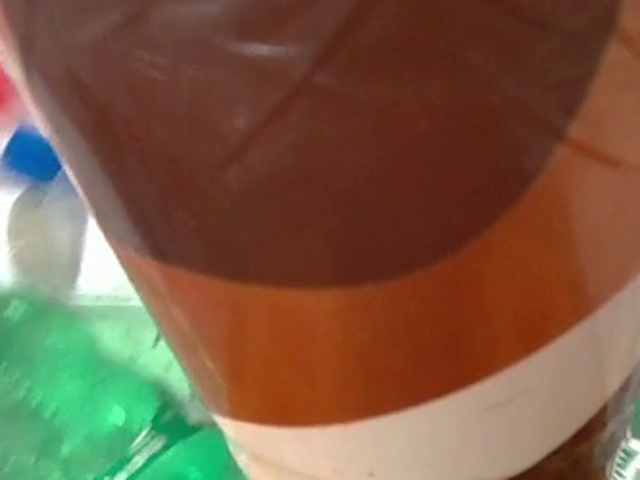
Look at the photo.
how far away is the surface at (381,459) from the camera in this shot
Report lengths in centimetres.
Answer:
The surface at (381,459) sits about 5.4 centimetres away.
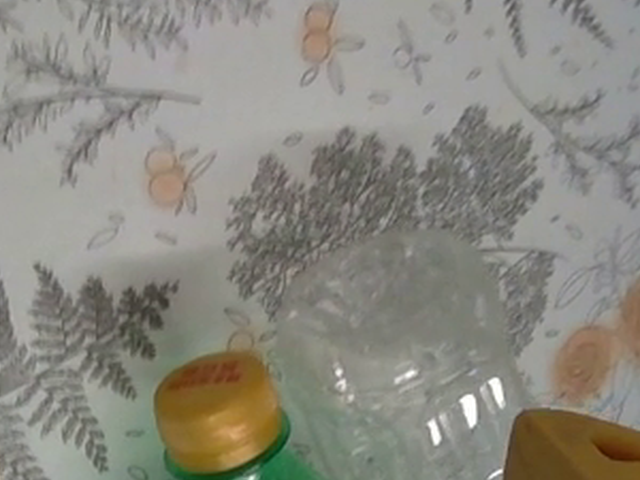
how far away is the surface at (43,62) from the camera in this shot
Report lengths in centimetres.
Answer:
The surface at (43,62) sits about 20.4 centimetres away.
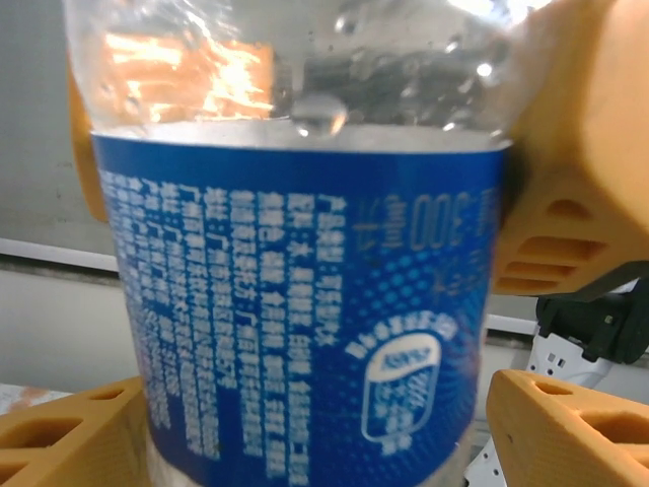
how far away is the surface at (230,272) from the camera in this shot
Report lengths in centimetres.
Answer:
The surface at (230,272) sits about 4.3 centimetres away.
